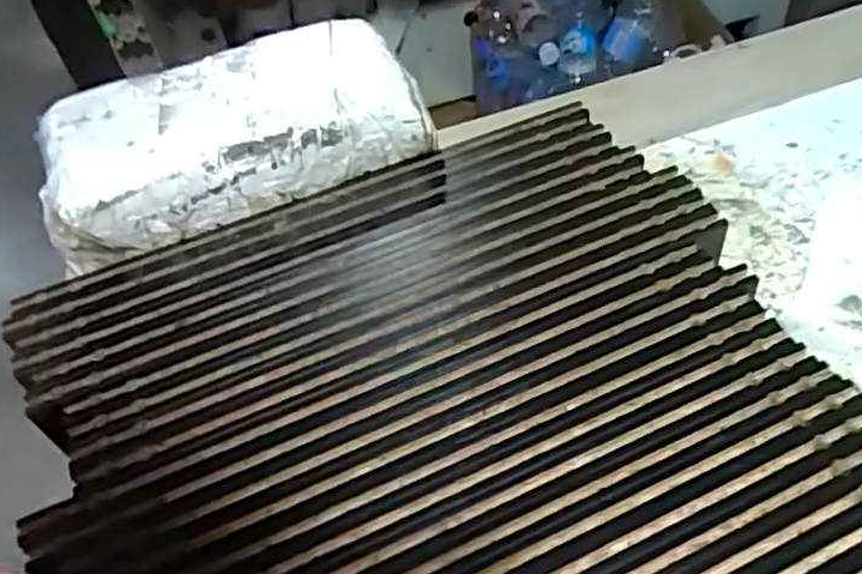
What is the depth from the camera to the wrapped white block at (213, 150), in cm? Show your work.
Edge pixels: (40, 202), (413, 78)
Actual size parallel to the image plane ≈ 25.7 cm
Apparent size = √((413 − 40)² + (202 − 78)²) = 393 px
Focal length ≈ 760 px
Depth = focal length × actual size ÷ apparent size = 760 × 25.7 ÷ 393 = 49.7 cm
